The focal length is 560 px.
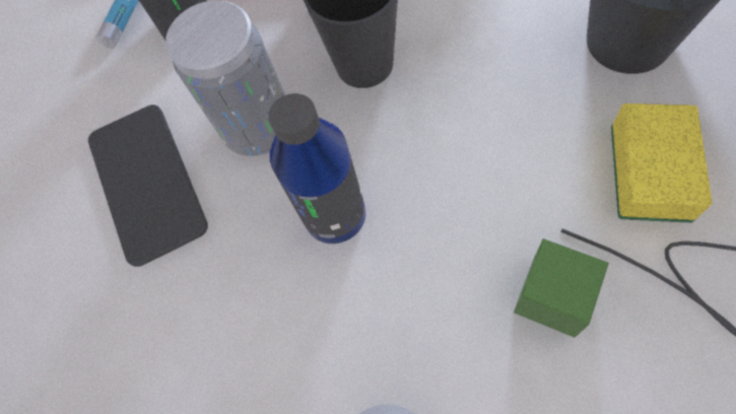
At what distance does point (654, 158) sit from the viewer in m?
0.442

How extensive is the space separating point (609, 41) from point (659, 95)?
0.233ft

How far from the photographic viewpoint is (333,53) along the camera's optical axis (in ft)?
1.648

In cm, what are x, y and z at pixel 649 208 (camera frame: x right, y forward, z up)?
(22.0, 43.8, -0.1)

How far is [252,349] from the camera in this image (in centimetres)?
45.4

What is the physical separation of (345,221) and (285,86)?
7.13 inches

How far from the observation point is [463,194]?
0.489m

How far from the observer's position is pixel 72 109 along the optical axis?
0.578 meters

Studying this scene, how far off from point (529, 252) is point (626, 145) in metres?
0.116

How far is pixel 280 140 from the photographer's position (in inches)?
14.17

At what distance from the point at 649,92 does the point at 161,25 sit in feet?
1.556

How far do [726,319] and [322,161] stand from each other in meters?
0.323

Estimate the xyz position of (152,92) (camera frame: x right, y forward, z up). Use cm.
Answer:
(-21.8, 57.5, 11.6)

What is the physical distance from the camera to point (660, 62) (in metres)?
0.507

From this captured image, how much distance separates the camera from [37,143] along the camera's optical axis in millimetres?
565

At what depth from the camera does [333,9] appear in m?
0.521

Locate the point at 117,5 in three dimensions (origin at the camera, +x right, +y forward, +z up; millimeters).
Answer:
(-266, 602, 214)

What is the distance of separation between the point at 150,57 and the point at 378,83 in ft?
0.807
